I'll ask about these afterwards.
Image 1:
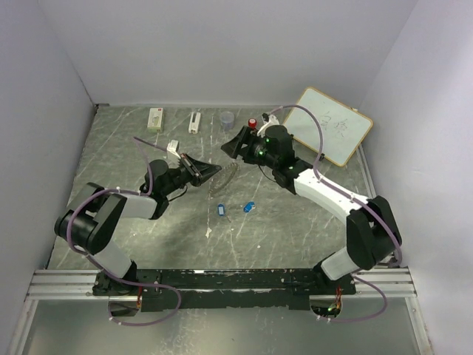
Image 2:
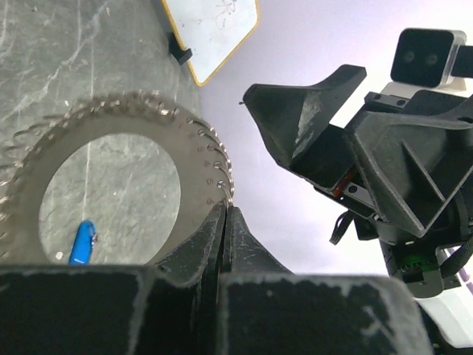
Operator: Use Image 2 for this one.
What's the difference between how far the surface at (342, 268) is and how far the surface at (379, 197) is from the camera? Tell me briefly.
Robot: Around 63.2 centimetres, I think.
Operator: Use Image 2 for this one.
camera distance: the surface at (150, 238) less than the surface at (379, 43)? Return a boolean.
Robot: true
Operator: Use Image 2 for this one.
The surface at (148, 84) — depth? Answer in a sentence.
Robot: The camera is 44.4 centimetres from the surface at (148, 84).
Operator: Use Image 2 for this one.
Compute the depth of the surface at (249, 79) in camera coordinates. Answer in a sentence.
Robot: Its depth is about 72.8 centimetres.
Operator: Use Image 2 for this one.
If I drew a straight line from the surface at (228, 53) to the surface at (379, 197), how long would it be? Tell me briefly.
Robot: About 54.2 centimetres, straight-line.
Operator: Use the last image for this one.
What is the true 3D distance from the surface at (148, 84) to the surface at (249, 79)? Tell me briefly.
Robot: About 33.7 centimetres, straight-line.
